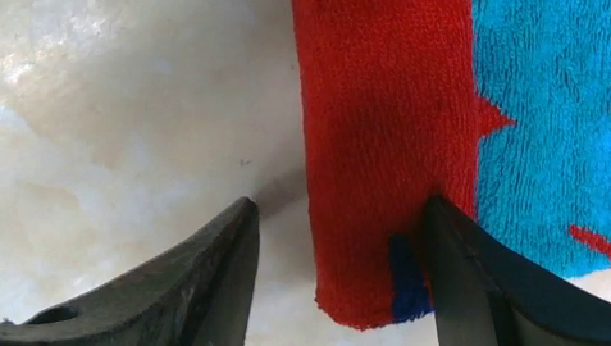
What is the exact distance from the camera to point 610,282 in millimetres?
195

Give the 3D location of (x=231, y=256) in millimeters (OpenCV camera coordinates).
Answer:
(-14, 16, 113)

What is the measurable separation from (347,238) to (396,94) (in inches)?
1.47

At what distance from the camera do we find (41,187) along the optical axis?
0.141 m

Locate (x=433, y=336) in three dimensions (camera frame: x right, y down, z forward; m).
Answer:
(0.042, 0.053, 0.183)

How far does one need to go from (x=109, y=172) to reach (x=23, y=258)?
30mm

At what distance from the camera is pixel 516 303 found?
7.6cm

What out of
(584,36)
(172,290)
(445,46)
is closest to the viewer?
(172,290)

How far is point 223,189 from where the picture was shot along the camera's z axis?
0.151 meters

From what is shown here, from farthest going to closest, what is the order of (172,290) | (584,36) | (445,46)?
(584,36)
(445,46)
(172,290)

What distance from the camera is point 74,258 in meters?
0.149

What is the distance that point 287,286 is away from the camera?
165 millimetres

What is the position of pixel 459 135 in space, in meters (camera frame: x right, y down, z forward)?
(0.038, -0.009, 0.133)

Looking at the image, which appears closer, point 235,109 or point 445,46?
point 445,46

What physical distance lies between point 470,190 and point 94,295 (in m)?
0.091

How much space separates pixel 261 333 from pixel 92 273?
0.050 meters

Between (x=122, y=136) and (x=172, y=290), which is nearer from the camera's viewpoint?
(x=172, y=290)

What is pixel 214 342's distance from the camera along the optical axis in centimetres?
10.1

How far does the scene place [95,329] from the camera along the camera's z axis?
0.067 meters

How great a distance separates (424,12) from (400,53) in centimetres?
1.1

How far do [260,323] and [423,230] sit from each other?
0.192ft

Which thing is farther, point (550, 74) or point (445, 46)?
point (550, 74)

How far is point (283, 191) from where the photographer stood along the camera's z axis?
0.155 metres
